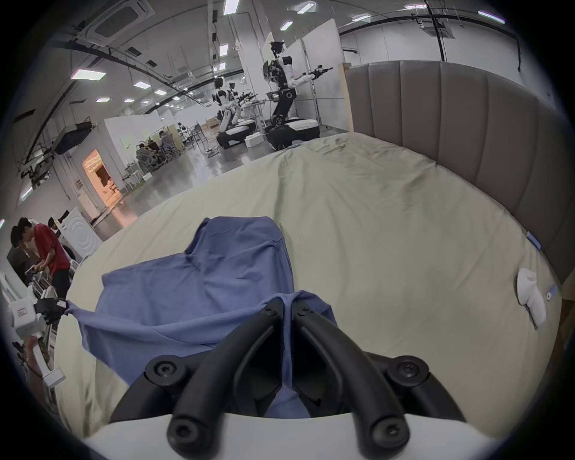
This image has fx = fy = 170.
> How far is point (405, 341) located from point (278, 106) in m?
2.44 m
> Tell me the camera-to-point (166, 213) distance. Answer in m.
0.55 m
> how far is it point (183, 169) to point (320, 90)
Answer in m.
3.23 m
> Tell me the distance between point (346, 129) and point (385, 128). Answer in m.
2.03 m
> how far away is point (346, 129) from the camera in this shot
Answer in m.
2.18 m
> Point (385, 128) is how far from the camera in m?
0.54 m
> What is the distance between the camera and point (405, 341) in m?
0.14 m
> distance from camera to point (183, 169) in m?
3.24 m
